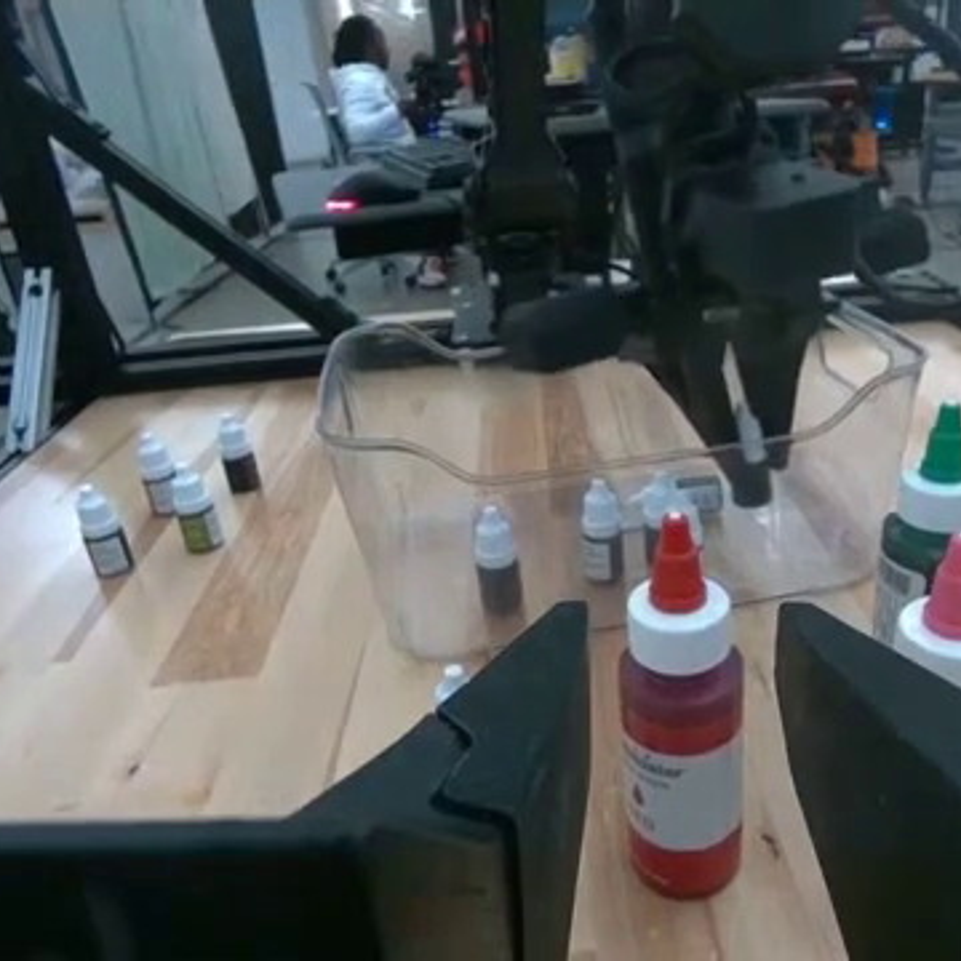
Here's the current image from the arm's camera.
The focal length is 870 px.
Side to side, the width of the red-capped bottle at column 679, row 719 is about 3.3 cm.
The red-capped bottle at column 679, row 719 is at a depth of 22.5 cm.
